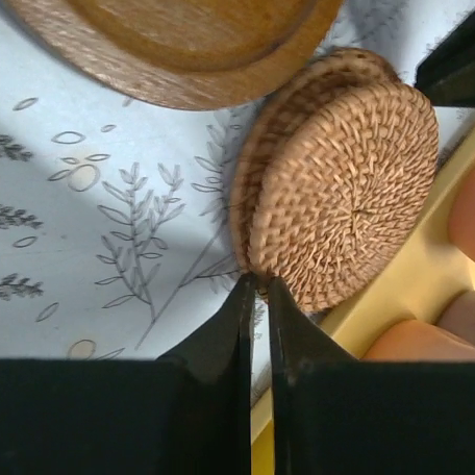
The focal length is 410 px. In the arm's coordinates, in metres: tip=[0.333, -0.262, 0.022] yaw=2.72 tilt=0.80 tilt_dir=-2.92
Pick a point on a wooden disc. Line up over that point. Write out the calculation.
Wooden disc: at (180, 42)
Spot straight below the gripper: (243, 270)
Error right in the picture: about -0.025 m
Error up in the picture: about 0.080 m
Picture right, in the arm's axes = (cos(yaw), sin(yaw)) = (cos(2.72), sin(2.72)) = (-0.912, 0.409)
Picture up, in the arm's axes = (-sin(yaw), cos(yaw)) = (-0.409, -0.912)
Move = error right * picture right + error up * picture up = -0.025 * (-0.912, 0.409) + 0.080 * (-0.409, -0.912) = (-0.010, -0.083) m
New position = tip + move = (0.333, -0.262) + (-0.010, -0.083) = (0.323, -0.345) m
Length of the move = sqrt((-0.010)^2 + (-0.083)^2) = 0.084 m
Lined up to begin with (within 0.02 m)? 0.084 >= 0.02, so no
